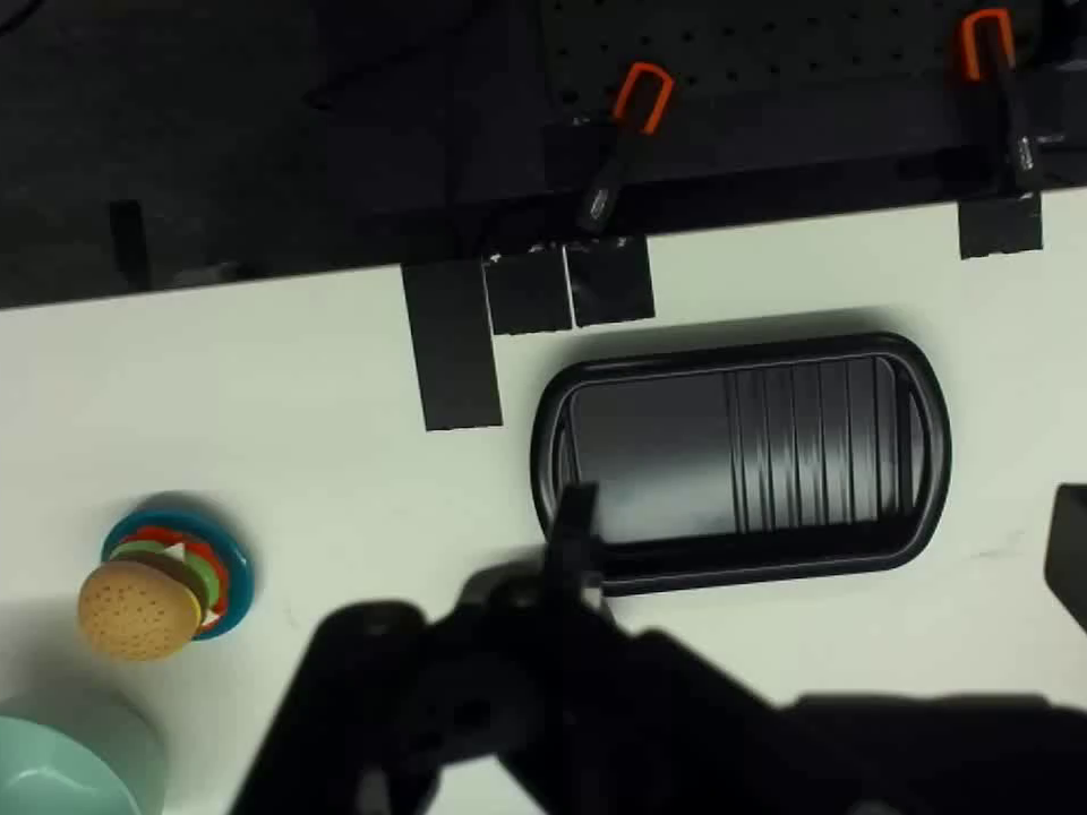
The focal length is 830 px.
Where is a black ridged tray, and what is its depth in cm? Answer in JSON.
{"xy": [744, 571], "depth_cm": 52.7}
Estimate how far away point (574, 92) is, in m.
0.527
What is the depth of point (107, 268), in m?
1.259
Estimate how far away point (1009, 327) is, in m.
0.526
